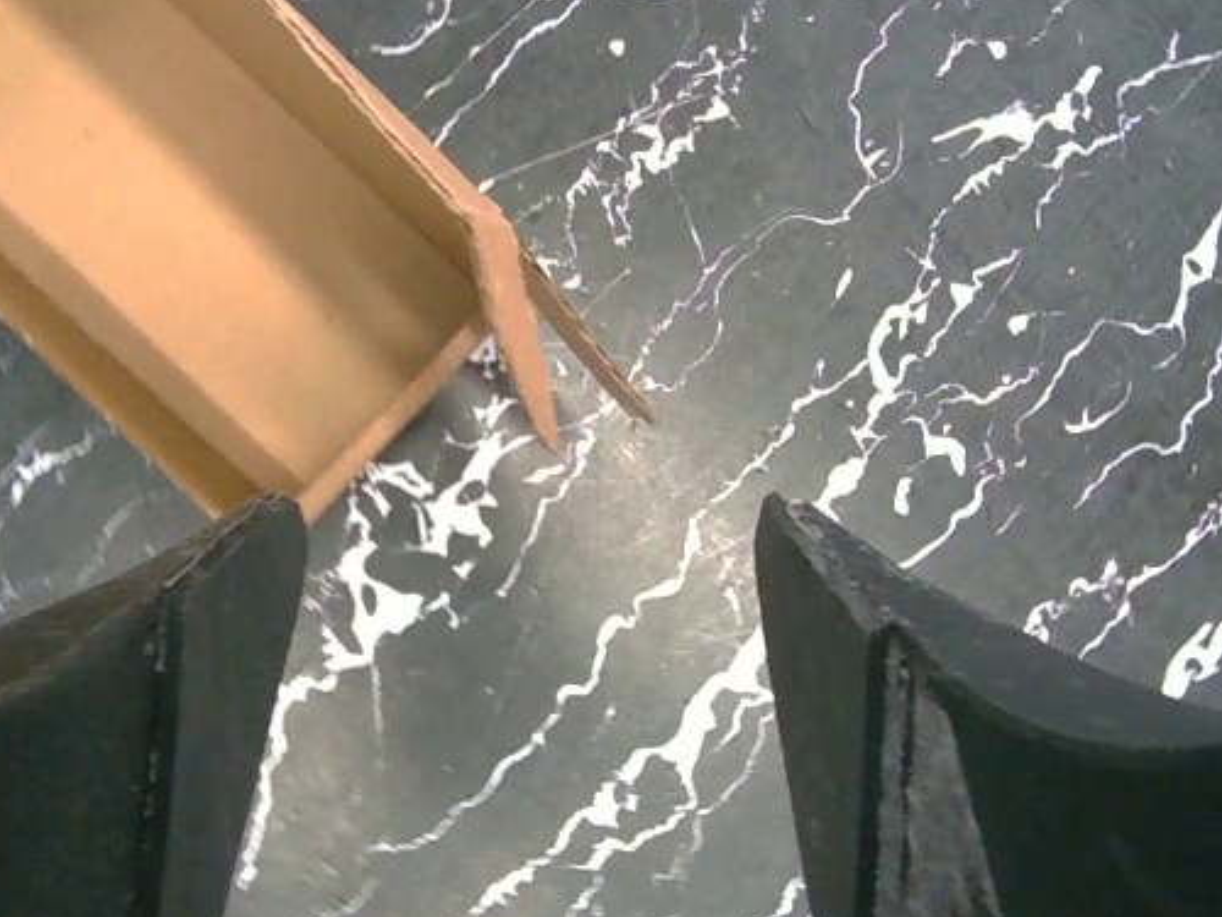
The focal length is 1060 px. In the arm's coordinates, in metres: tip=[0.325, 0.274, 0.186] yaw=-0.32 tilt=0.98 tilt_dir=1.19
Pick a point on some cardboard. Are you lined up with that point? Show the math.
Cardboard: at (25, 52)
Spot straight below the gripper: (494, 513)
Offset right in the picture ≈ -0.139 m
Offset up in the picture ≈ 0.135 m
Picture right, in the arm's axes = (cos(yaw), sin(yaw)) = (cos(-0.32), sin(-0.32)) = (0.949, -0.315)
Picture up, in the arm's axes = (-sin(yaw), cos(yaw)) = (0.315, 0.949)
Move = offset right × picture right + offset up × picture up = -0.139 × (0.949, -0.315) + 0.135 × (0.315, 0.949) = (-0.089, 0.172) m
New position = tip + move = (0.325, 0.274) + (-0.089, 0.172) = (0.236, 0.446) m
Length of the move = √((-0.089)² + 0.172²) = 0.194 m
Lined up (within 0.02 m)? 0.194 ≥ 0.02, so no
